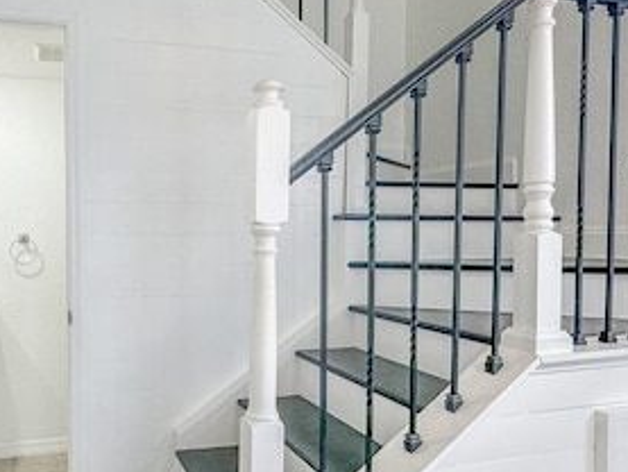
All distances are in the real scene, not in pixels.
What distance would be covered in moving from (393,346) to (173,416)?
90cm

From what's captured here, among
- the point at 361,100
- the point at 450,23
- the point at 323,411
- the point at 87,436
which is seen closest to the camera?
the point at 323,411

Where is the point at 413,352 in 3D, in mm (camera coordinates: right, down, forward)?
(223, 285, 1565)

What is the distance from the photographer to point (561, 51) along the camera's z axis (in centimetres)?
303

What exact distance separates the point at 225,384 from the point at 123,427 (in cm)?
44

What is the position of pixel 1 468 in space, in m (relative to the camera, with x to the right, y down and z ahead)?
(-1.66, 1.23, 3.01)

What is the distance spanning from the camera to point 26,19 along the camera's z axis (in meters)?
2.14

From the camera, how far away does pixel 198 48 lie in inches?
95.8

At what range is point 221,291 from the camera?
2.49 m

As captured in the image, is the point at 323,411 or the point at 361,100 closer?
the point at 323,411

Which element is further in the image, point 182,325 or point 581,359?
point 182,325

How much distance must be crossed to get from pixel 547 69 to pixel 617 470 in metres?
1.03

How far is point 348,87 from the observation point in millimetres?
2719

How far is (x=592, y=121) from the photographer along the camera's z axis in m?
2.87

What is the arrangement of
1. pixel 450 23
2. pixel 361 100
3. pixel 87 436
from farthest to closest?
pixel 450 23, pixel 361 100, pixel 87 436

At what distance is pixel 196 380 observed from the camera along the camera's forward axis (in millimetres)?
2442

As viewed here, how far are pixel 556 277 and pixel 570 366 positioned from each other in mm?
228

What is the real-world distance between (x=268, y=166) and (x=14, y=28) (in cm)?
164

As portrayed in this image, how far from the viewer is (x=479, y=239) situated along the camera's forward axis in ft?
8.48

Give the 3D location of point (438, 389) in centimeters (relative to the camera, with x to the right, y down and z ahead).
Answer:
(33, 44, 186)

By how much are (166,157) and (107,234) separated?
1.24ft

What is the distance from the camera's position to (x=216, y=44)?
2467 millimetres

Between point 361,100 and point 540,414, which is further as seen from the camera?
point 361,100
